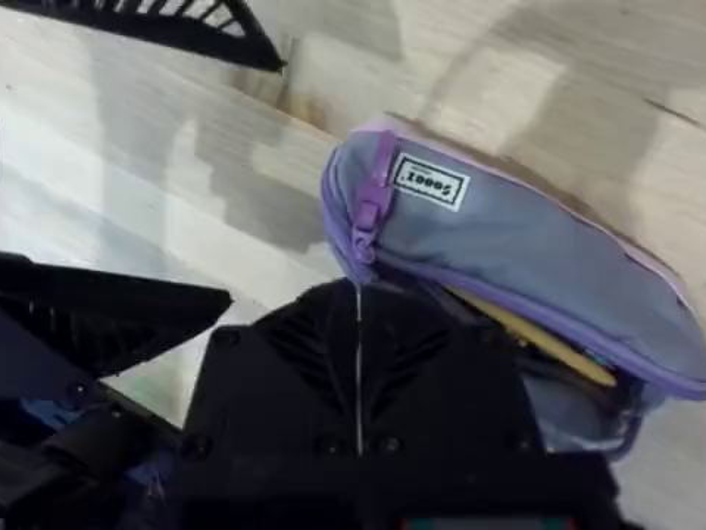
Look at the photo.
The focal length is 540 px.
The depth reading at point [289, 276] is 39 cm.
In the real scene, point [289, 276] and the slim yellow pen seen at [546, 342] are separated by 18 cm, point to point.
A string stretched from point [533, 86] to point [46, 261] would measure 40 cm.
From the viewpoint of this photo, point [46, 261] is 45 cm away.
